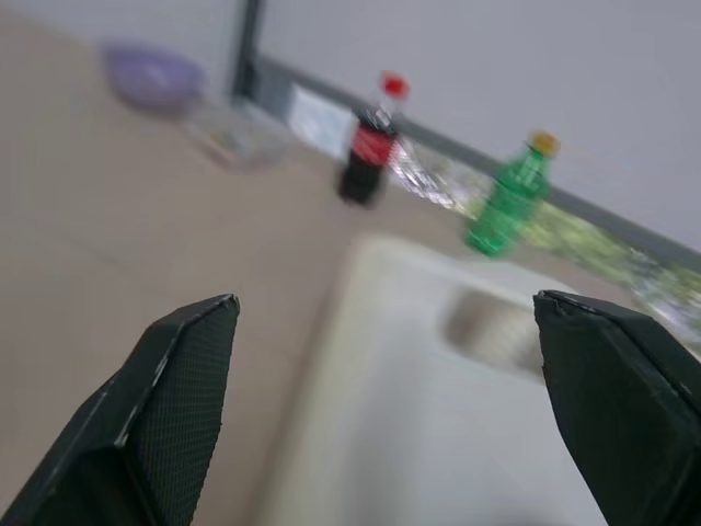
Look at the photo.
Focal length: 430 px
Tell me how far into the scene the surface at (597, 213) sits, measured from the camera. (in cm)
75.9 cm
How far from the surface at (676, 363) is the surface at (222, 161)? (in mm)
531 mm
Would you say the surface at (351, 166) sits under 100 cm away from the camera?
yes
